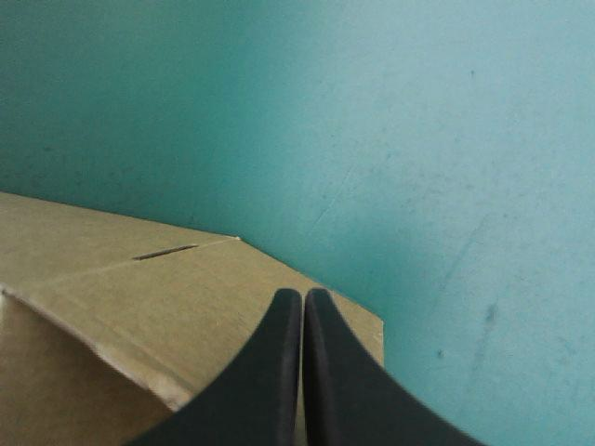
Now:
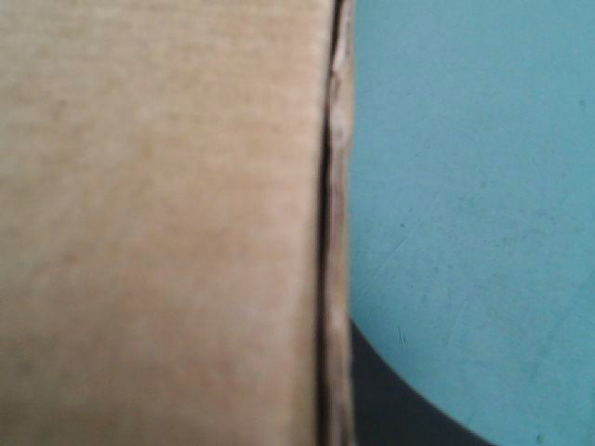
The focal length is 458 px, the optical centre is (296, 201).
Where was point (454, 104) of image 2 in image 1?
[369, 98]
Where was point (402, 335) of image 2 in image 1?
[335, 291]
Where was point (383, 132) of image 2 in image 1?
[313, 128]
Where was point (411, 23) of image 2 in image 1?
[331, 29]
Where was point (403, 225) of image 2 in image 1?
[332, 204]
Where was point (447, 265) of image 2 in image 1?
[368, 233]
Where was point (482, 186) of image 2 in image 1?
[394, 166]
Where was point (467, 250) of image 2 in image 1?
[383, 220]
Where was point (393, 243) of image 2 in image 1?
[325, 220]
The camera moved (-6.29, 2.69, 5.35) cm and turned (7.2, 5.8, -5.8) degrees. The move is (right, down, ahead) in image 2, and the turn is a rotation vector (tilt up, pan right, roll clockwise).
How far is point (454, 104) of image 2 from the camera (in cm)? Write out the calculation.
In image 1: (369, 98)
Lens distortion: small
With the camera's turn undone = (369, 98) rotated by (-7.2, -5.8, 5.8) degrees = (328, 163)
Parallax in x = 328 - 454 = -126 px
Pixels from centre = 328 - 296 = 32 px
Depth = (focal length * move right - pixels from centre * move ahead) / parallax = (458 * (-6.29) - 32 * 5.35) / (-126) = (-2880.82 - 171.2) / (-126) = -3052.02 / (-126) = 24.2 cm
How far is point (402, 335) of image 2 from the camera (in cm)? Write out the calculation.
In image 1: (335, 291)
Lens distortion: small
With the camera's turn undone = (335, 291) rotated by (-7.2, -5.8, 5.8) degrees = (277, 354)
Parallax in x = 277 - 402 = -125 px
Pixels from centre = 277 - 296 = -19 px
Depth = (focal length * move right - pixels from centre * move ahead) / parallax = (458 * (-6.29) - (-19) * 5.35) / (-125) = (-2880.82 - (-101.65)) / (-125) = -2779.17 / (-125) = 22.2 cm
